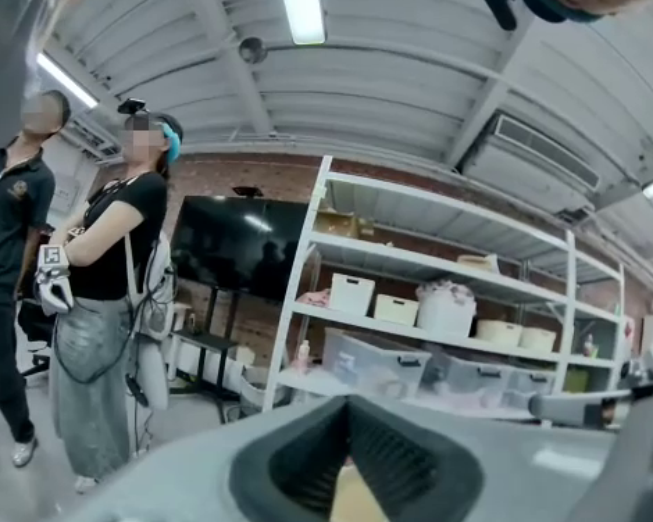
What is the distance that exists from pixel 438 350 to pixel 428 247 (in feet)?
2.960

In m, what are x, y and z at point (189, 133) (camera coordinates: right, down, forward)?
(-1.810, -1.744, 2.404)

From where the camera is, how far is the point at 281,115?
2048 millimetres

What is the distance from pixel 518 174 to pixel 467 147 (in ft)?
1.742

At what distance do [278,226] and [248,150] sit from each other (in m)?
1.311

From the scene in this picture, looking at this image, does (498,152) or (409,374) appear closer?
(409,374)

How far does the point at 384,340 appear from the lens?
129.7cm

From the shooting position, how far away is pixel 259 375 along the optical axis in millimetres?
1518

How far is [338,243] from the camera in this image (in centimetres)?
117.7

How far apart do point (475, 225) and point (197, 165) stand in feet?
9.273

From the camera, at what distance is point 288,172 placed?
81.37 inches

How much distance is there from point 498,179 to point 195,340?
287.0 cm

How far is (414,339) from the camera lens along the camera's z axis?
1554 mm

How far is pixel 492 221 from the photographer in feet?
3.916

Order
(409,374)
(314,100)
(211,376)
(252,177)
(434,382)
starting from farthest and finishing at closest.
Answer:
1. (252,177)
2. (314,100)
3. (211,376)
4. (434,382)
5. (409,374)

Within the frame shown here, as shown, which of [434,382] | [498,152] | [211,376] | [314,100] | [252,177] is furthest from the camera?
[252,177]

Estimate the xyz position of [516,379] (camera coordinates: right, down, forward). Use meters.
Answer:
(1.172, 0.690, 0.872)

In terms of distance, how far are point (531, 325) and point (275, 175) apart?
2.967m

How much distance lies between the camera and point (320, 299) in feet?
4.052

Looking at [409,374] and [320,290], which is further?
[320,290]

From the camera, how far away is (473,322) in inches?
52.83

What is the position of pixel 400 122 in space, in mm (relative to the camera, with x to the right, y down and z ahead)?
(682, -1345, 1807)

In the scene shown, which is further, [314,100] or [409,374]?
[314,100]
